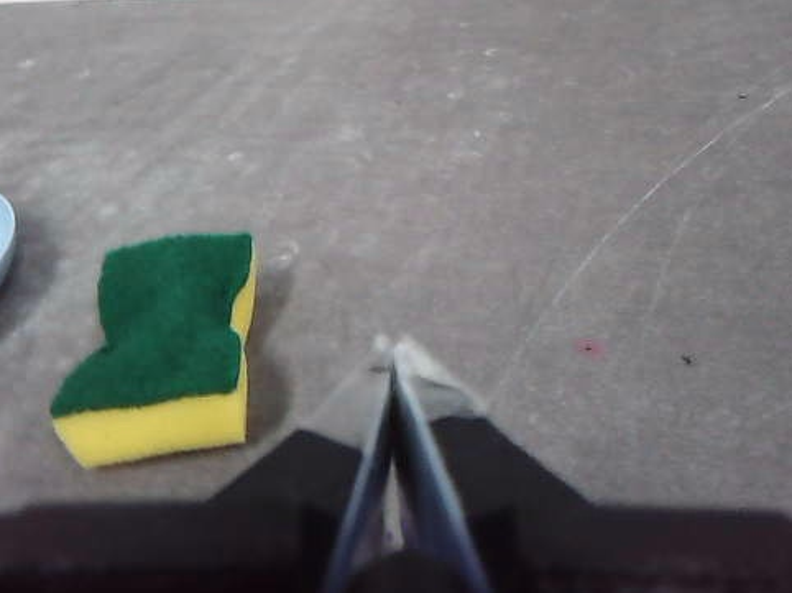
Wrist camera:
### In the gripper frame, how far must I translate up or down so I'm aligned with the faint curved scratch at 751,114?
Down 3.5 cm.

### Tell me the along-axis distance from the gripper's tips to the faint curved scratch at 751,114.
Approx. 33.8 cm.

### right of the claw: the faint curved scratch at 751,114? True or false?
True.

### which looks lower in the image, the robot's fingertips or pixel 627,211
The robot's fingertips.

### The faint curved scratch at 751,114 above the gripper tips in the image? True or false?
True.

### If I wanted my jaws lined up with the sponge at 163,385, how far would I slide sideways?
Left 8.2 cm.

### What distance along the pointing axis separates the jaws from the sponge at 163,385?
Approx. 11.2 cm.

